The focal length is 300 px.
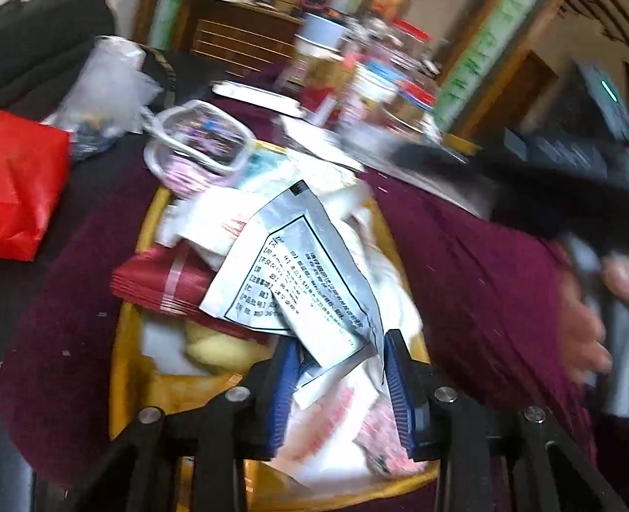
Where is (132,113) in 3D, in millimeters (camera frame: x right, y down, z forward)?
(-540, -410, 695)

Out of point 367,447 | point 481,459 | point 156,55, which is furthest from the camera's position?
point 156,55

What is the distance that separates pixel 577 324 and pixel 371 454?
14.6 centimetres

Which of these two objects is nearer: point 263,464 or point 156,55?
point 263,464

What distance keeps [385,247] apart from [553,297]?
435 mm

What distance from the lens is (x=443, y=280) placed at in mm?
328

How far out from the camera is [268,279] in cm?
11.0

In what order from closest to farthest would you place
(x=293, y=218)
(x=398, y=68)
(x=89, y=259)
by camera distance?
(x=293, y=218), (x=89, y=259), (x=398, y=68)

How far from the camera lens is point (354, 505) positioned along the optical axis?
14.3 centimetres

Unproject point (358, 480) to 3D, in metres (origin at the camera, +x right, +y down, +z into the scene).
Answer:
(0.023, 0.135, 0.144)

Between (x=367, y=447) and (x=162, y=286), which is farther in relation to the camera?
(x=367, y=447)

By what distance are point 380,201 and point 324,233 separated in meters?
0.291

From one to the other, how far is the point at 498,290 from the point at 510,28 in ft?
4.755

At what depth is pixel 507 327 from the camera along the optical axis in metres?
0.322

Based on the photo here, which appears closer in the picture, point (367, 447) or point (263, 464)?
point (263, 464)

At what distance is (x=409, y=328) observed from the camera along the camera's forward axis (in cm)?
20.1

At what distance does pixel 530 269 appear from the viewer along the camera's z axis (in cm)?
46.4

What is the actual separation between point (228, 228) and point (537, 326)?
1.466ft

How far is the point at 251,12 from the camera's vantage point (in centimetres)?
94.5

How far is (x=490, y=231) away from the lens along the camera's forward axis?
0.481 m

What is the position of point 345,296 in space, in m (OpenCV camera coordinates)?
(0.012, 0.015, 0.114)

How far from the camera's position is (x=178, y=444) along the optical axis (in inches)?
2.55

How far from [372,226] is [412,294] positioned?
0.081 m
